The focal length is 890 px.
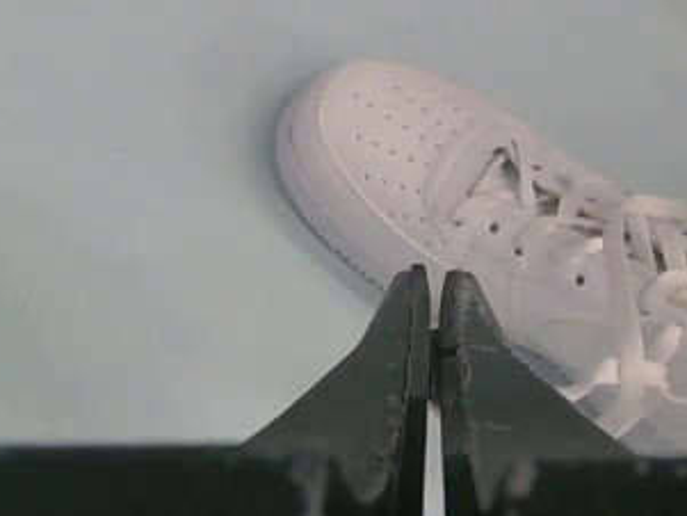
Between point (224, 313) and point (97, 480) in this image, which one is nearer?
point (97, 480)

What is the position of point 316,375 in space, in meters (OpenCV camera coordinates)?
(-0.011, 0.050, 0.393)

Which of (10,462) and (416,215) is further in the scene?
(416,215)

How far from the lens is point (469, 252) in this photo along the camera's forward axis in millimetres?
349

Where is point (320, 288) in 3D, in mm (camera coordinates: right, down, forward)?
(-9, 13, 400)

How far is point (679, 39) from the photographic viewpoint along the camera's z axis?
466 mm

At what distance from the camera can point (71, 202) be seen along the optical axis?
1.269 feet

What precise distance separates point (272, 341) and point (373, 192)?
0.267ft

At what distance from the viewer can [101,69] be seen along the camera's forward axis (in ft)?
1.313

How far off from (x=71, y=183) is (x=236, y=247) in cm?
7.3

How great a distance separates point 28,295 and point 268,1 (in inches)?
6.69

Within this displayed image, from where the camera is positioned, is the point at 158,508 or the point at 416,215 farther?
the point at 416,215

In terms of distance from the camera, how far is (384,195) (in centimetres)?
35.7

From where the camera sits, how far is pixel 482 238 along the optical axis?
34.4 centimetres

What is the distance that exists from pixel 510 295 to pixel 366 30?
15.8 cm

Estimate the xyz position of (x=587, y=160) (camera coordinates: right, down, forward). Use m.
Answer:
(0.124, -0.049, 0.440)

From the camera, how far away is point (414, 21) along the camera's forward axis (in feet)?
1.431

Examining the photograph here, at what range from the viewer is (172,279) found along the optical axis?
0.389 meters

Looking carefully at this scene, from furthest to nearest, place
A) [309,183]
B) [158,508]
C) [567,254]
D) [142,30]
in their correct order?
[142,30], [309,183], [567,254], [158,508]

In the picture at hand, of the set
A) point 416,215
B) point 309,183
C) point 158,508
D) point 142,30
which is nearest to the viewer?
point 158,508

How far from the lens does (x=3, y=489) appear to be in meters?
0.036

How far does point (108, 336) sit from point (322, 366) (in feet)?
0.293

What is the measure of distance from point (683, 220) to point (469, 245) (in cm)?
8.6
